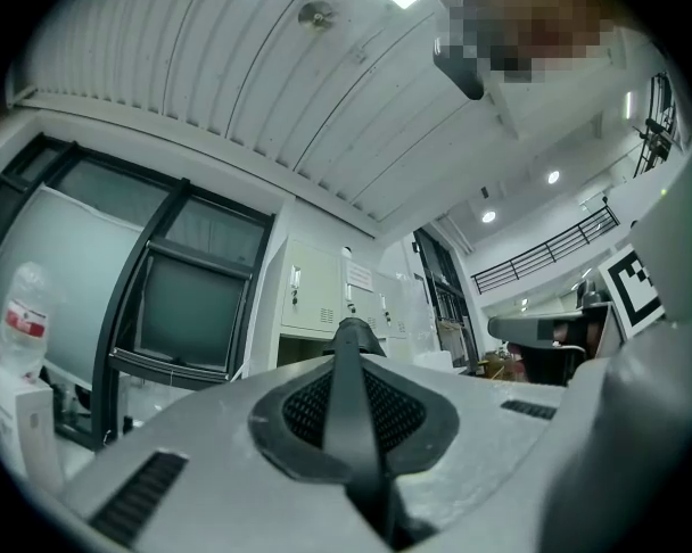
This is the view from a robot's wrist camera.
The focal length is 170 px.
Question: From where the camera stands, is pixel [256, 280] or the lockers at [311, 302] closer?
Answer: the lockers at [311, 302]

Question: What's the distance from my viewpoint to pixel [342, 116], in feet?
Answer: ~3.5 feet

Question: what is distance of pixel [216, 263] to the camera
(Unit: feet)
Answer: ~3.7 feet

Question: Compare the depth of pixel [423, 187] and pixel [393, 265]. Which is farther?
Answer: pixel [393, 265]

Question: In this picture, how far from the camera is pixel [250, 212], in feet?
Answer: ~5.0 feet

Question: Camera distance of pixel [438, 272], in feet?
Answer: ~14.1 feet

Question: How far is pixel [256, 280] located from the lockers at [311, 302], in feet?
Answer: ~2.5 feet

